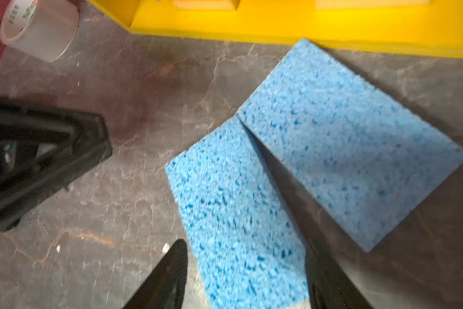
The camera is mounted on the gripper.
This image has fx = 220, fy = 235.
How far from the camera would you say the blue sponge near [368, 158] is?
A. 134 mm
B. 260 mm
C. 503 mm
A

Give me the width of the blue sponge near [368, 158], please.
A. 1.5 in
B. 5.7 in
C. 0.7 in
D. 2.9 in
D

